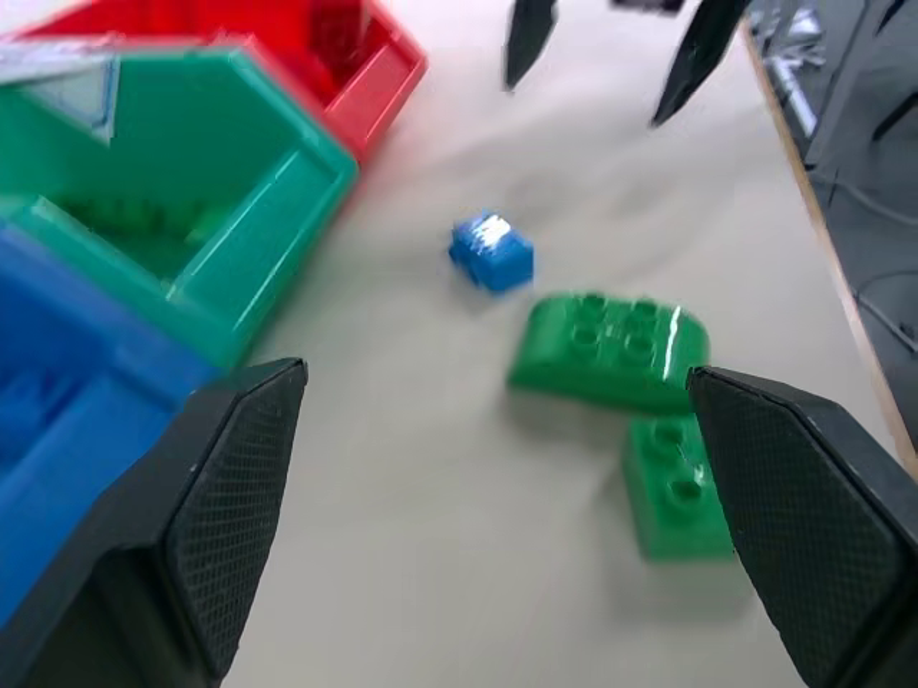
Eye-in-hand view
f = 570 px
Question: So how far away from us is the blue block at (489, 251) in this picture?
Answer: Approximately 226 millimeters.

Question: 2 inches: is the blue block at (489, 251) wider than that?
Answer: No.

